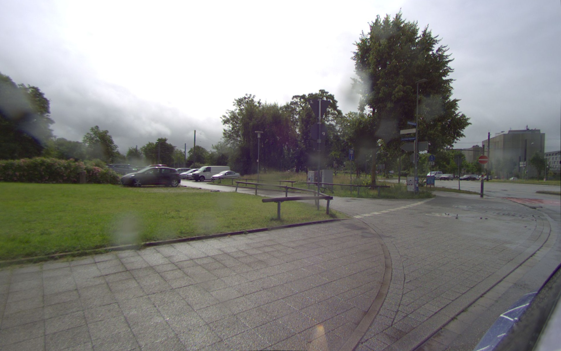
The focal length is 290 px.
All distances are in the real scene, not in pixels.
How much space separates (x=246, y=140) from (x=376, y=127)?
24383 mm

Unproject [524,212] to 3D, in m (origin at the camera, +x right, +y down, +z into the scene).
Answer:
(9.85, 1.53, 11.56)

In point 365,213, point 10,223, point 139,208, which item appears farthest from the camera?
point 365,213

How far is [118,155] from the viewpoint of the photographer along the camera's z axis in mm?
35570

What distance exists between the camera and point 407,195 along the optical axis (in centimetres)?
1789

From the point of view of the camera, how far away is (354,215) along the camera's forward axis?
30.0ft

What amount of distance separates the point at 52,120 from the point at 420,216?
75.5 meters

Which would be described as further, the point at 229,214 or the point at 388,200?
the point at 388,200

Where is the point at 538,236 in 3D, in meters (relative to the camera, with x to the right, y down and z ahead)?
(6.32, 1.48, 6.99)

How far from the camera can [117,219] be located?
21.3ft

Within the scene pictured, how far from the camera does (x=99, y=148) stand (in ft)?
113

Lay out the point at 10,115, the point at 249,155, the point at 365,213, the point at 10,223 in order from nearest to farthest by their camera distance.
the point at 10,223
the point at 365,213
the point at 249,155
the point at 10,115

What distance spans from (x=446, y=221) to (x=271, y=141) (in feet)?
103

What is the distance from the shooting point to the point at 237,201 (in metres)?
11.5

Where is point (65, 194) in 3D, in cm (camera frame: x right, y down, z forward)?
(-847, 86, 1166)

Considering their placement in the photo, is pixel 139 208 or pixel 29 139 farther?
pixel 29 139

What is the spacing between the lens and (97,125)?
35.0 meters

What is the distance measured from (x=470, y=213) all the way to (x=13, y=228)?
1324 centimetres

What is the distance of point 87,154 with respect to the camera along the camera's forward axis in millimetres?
33219

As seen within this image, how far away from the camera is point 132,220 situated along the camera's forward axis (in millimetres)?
6381

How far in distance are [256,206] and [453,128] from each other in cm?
2554

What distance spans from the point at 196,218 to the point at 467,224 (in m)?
7.55

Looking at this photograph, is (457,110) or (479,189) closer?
(479,189)
